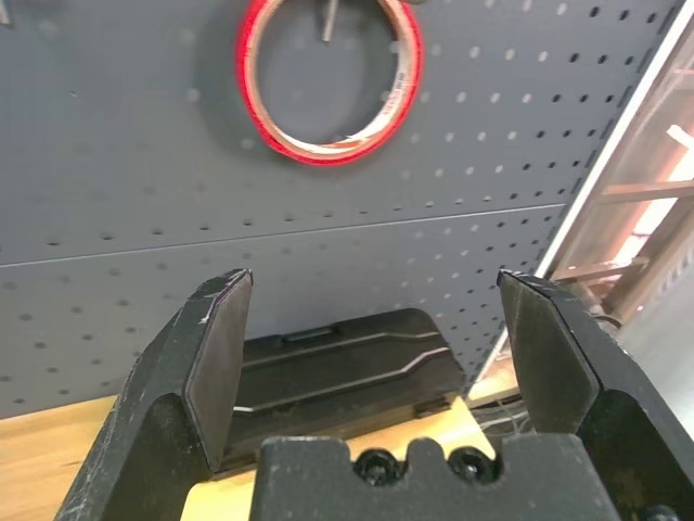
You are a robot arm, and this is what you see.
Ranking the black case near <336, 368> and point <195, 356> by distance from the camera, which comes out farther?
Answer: black case near <336, 368>
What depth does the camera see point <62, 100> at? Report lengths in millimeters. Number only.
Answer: 183
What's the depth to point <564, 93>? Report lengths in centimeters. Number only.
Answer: 28.1
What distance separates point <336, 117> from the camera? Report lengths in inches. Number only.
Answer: 9.2
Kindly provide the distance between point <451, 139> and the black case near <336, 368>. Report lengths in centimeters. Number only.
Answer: 17.3
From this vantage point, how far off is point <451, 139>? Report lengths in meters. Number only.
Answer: 0.272
